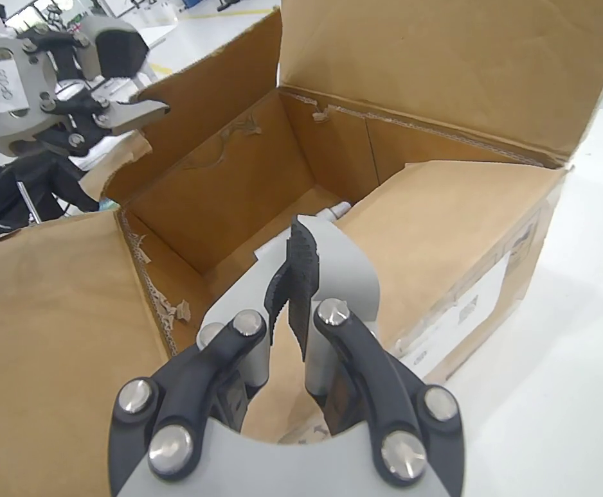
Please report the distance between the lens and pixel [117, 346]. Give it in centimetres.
Approx. 18.0 centimetres.

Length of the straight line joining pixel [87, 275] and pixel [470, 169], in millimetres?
Approx. 288 millimetres.

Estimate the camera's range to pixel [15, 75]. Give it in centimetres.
Approx. 18.4 centimetres.

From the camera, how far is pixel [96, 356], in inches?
Approx. 6.9 inches.

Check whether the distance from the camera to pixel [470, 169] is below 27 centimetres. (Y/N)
Y.

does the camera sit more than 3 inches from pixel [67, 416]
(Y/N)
Y.

